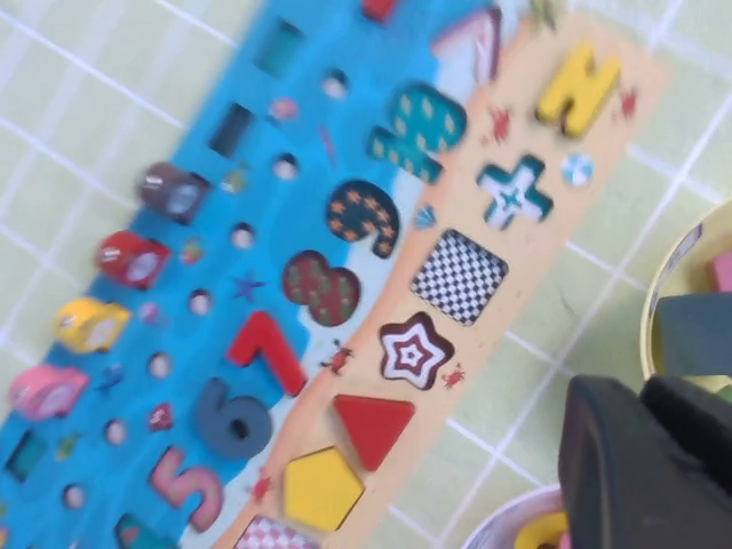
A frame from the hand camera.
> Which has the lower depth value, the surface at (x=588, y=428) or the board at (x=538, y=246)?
the surface at (x=588, y=428)
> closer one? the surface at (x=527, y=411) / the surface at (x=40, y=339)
the surface at (x=527, y=411)
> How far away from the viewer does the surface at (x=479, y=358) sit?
308 mm
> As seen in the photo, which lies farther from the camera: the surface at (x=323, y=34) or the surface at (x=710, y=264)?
the surface at (x=323, y=34)
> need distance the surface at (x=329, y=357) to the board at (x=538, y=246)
107 mm
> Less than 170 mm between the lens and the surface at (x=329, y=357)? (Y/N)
N
